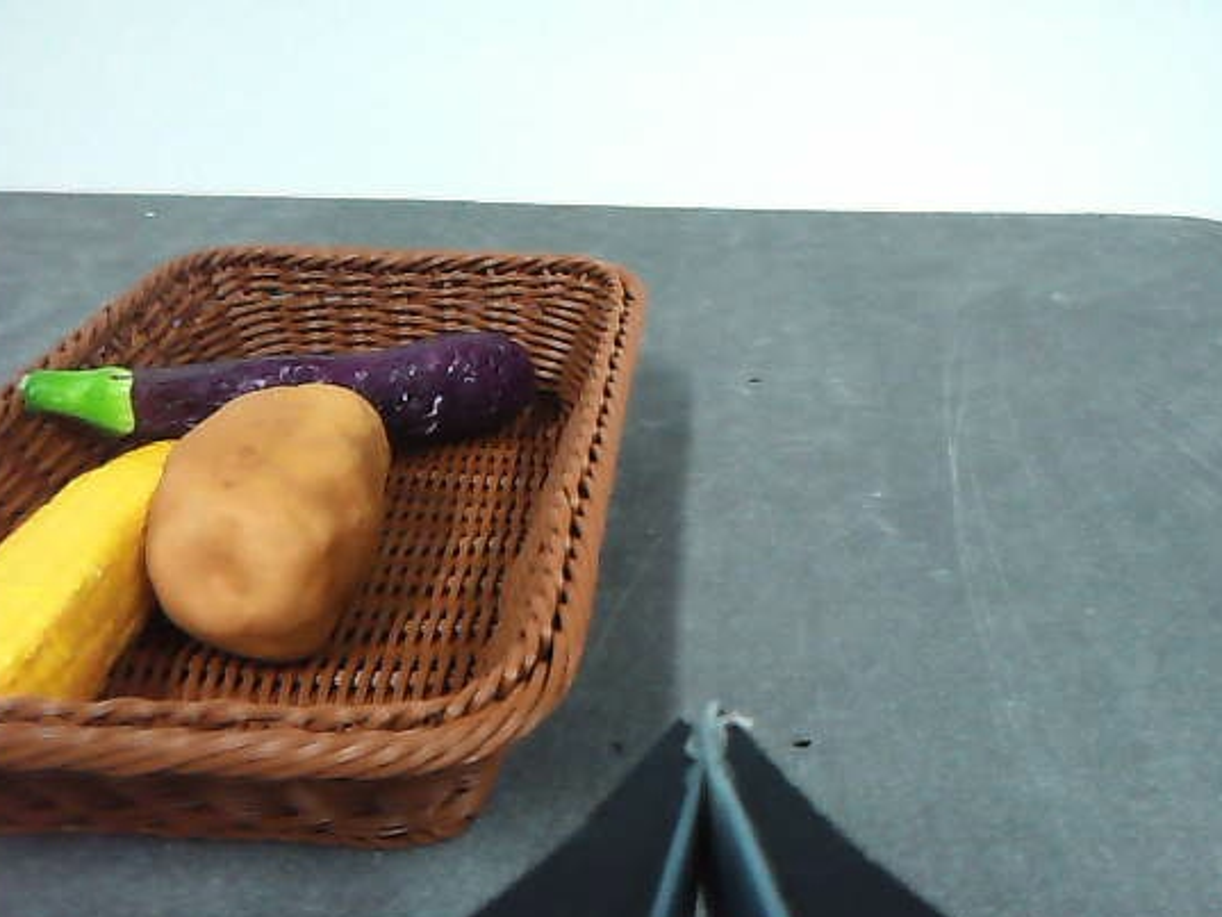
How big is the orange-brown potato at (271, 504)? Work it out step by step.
True span ~ 8.2 cm
Opposite edges: (224, 646), (311, 385)
Span in the image = sqrt((311 - 224)**2 + (646 - 385)**2) = 275 px
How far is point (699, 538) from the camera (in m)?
0.380
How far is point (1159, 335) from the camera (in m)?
0.558
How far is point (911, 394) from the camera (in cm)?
48.7
